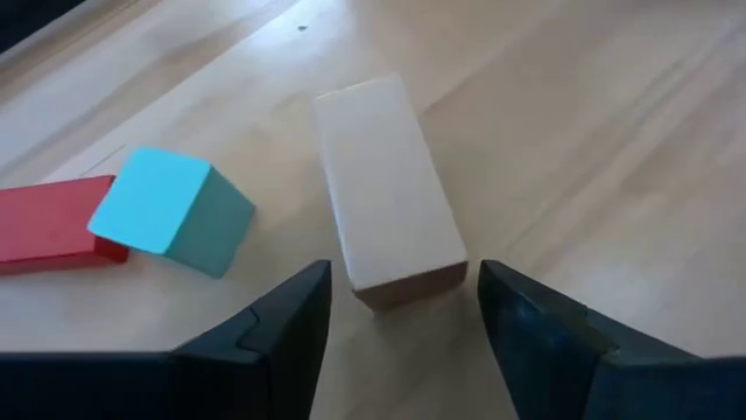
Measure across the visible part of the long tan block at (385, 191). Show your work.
Real span ≈ 2.9 cm
Edges: (332, 208), (437, 176)
Span in the image = √((437 - 332)² + (208 - 176)²) = 110 px
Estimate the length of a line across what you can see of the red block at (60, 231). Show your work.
Real span ≈ 3.2 cm
Edges: (54, 182), (65, 268)
Span in the image = √((65 - 54)² + (268 - 182)²) = 87 px
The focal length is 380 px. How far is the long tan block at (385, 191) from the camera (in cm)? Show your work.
Distance = focal length × real span / span in the image = 380 × 2.9 / 110 = 10.0 cm
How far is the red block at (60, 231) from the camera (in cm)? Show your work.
Distance = focal length × real span / span in the image = 380 × 3.2 / 87 = 14.0 cm
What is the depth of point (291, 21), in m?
0.175
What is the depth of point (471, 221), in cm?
12.6
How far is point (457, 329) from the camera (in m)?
0.114
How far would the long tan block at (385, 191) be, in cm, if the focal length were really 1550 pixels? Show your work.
Distance = focal length × real span / span in the image = 1550 × 2.9 / 110 = 40.9 cm
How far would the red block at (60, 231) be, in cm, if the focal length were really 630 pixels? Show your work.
Distance = focal length × real span / span in the image = 630 × 3.2 / 87 = 23.2 cm
